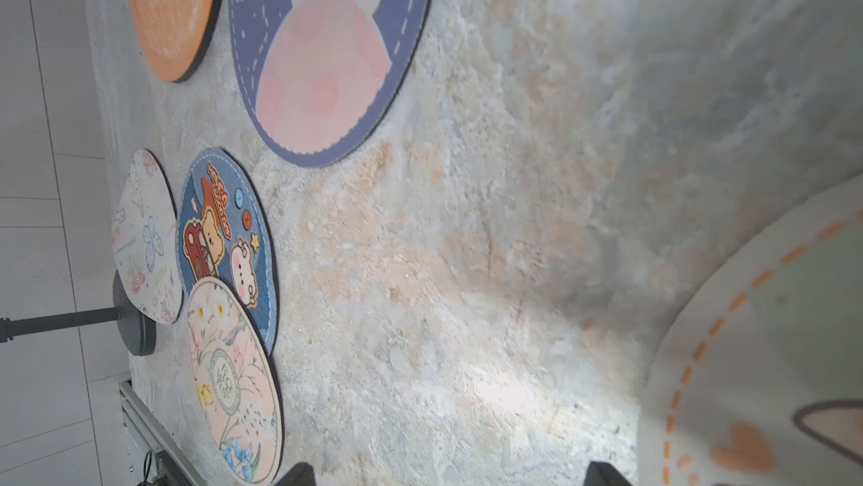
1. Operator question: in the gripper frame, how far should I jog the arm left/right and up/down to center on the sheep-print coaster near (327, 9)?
2.6 inches to the left; 4.8 inches up
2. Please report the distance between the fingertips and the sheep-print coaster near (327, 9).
about 8.3 inches
